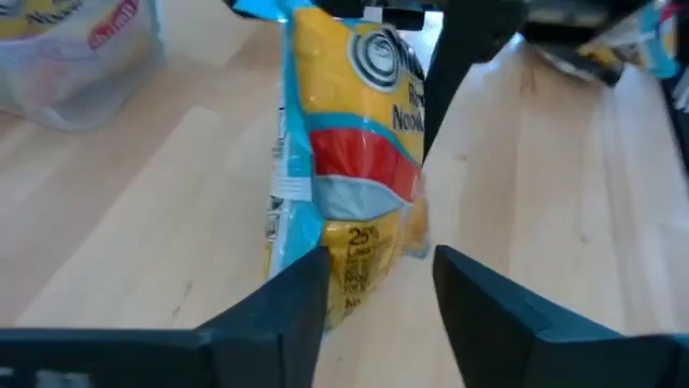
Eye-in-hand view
<question>Please tell me the depth of point 27,53 as seen from the camera.</question>
<answer>19.9 centimeters</answer>
<question>Please tell me the depth of point 235,247 as seen from the camera.</question>
<answer>23.7 centimeters</answer>
<question>Please tell me the depth of point 352,224 as seen from the camera.</question>
<answer>10.8 centimeters</answer>
<question>Please tell me the depth of point 422,94 as seen from the camera.</question>
<answer>14.1 centimeters</answer>
<question>Please tell me the depth of point 624,294 as seen from the camera.</question>
<answer>28.0 centimeters</answer>
<question>Please tell me the depth of point 197,259 as seen from the camera.</question>
<answer>22.7 centimeters</answer>
<question>Would point 544,67 be more than 30 centimeters from the camera in this shot?</question>
<answer>yep</answer>
<question>how far apart point 27,53 and point 352,224</question>
<answer>22.6 centimeters</answer>
